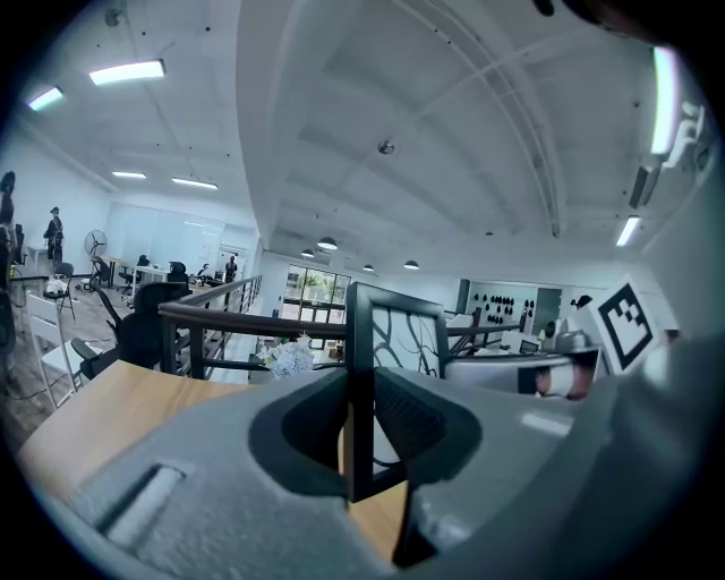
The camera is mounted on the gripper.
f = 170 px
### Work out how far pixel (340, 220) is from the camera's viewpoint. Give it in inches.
Around 229.7 in

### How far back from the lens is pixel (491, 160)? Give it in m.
Around 2.196 m

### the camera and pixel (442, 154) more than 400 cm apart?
No

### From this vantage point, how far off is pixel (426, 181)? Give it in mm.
Around 3298 mm

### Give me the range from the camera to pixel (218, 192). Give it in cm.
Around 358.7 cm

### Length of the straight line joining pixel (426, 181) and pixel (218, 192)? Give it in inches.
Around 216.7 in

